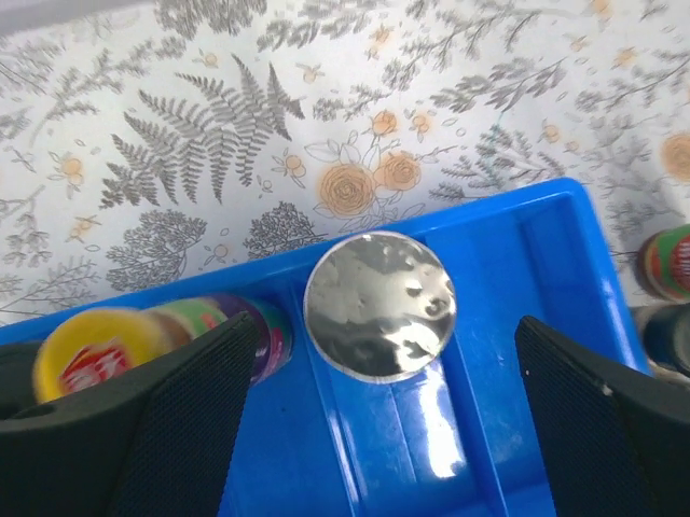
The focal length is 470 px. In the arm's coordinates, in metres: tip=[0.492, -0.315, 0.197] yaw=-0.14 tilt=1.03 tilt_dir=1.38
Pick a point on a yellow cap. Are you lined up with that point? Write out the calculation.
Yellow cap: at (108, 339)
Going straight down, the gripper lands at: (383, 323)
Error right in the image ≈ -0.079 m
Error up in the image ≈ -0.006 m
Image right, in the arm's axes = (cos(yaw), sin(yaw)) = (cos(-0.14), sin(-0.14)) = (0.990, -0.140)
Image up, in the arm's axes = (-sin(yaw), cos(yaw)) = (0.140, 0.990)
Move = error right · image right + error up · image up = -0.079 · (0.990, -0.140) + (-0.006) · (0.140, 0.990) = (-0.079, 0.005) m
Goal = tip + move = (0.492, -0.315) + (-0.079, 0.005) = (0.413, -0.310) m
Distance to move = √((-0.079)² + 0.005²) = 0.079 m
Lined up (within 0.02 m)? 0.079 ≥ 0.02, so no
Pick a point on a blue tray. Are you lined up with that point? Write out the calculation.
Blue tray: at (413, 447)
Going straight down, the gripper lands at: (383, 323)
Error right in the image ≈ 0.031 m
Error up in the image ≈ -0.081 m
Image right, in the arm's axes = (cos(yaw), sin(yaw)) = (cos(-0.14), sin(-0.14)) = (0.990, -0.140)
Image up, in the arm's axes = (-sin(yaw), cos(yaw)) = (0.140, 0.990)
Move = error right · image right + error up · image up = 0.031 · (0.990, -0.140) + (-0.081) · (0.140, 0.990) = (0.019, -0.085) m
Goal = tip + move = (0.492, -0.315) + (0.019, -0.085) = (0.511, -0.400) m
Distance to move = √(0.019² + (-0.085)²) = 0.087 m
Lined up (within 0.02 m)? 0.087 ≥ 0.02, so no
